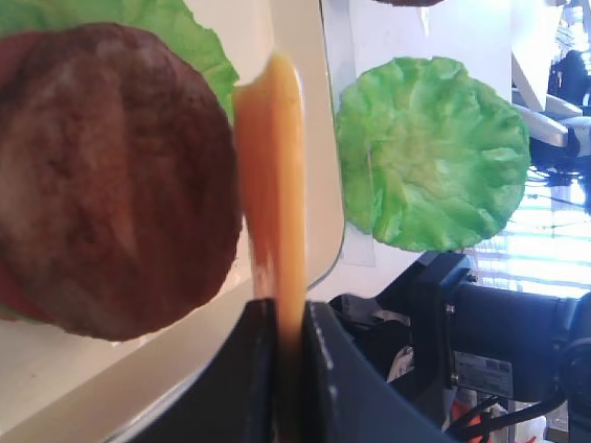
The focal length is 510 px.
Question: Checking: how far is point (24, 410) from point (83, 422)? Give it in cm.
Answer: 1.9cm.

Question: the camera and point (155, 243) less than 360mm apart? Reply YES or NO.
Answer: YES.

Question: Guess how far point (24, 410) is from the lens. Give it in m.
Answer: 0.173m.

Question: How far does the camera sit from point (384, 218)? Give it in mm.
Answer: 325mm.

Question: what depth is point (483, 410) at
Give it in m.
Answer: 0.484m.

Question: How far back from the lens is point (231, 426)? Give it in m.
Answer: 0.070m.

